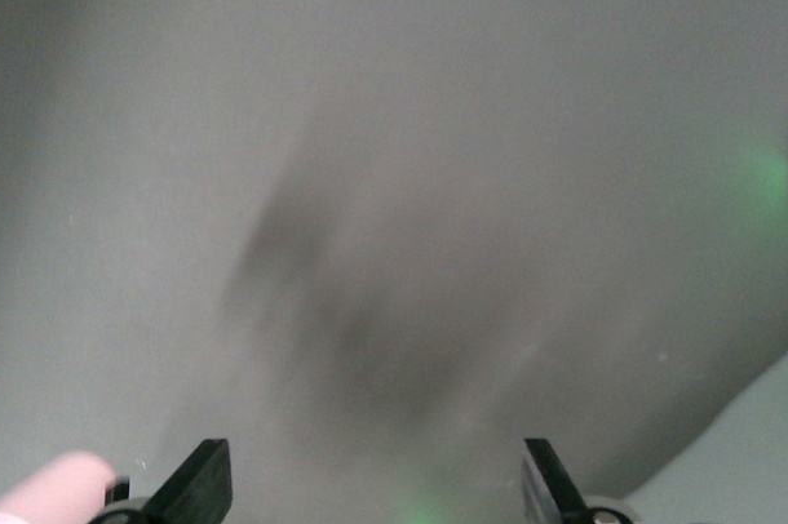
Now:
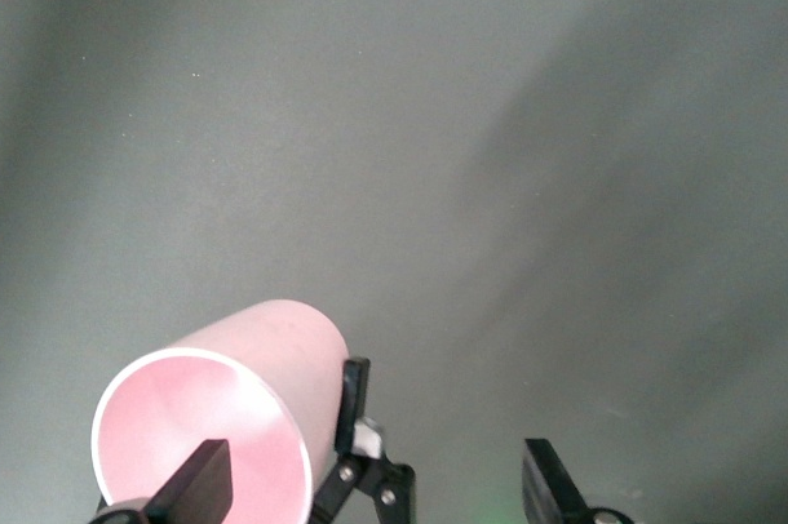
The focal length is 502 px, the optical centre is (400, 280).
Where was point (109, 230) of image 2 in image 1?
[17, 340]
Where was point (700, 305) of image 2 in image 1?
[518, 335]
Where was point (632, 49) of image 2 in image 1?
[421, 161]
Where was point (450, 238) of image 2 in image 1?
[310, 311]
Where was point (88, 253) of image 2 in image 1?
[2, 360]
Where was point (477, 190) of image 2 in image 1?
[324, 274]
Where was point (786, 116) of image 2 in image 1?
[547, 197]
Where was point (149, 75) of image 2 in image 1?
[29, 217]
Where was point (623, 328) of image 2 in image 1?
[463, 360]
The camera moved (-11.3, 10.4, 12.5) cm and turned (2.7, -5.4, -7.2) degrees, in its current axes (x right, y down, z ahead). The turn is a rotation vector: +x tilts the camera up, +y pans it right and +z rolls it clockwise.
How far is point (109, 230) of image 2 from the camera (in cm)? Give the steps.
Same point in image 1: (17, 340)
Lens distortion: small
Corrected for the turn = (17, 340) rotated by (-2.7, 5.4, 7.2) degrees = (80, 317)
Shift in y = 317 - 230 = 87 px
Pixels from centre = 317 - 280 = 37 px
Depth = (focal length × move down - pixels from centre × move ahead) / shift = (502 × 10.4 - 37 × 12.5) / 87 = (5220.8 - 462.5) / 87 = 4758.3 / 87 = 54.7 cm
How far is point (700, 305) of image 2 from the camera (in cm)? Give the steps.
Same point in image 1: (518, 335)
Lens distortion: small
Corrected for the turn = (518, 335) rotated by (-2.7, 5.4, 7.2) degrees = (560, 379)
Shift in x = 560 - 700 = -140 px
Pixels from centre = 560 - 400 = 160 px
Depth = (focal length × move right - pixels from centre × move ahead) / shift = (502 × (-11.3) - 160 × 12.5) / (-140) = (-5672.6 - 2000) / (-140) = -7672.6 / (-140) = 54.8 cm
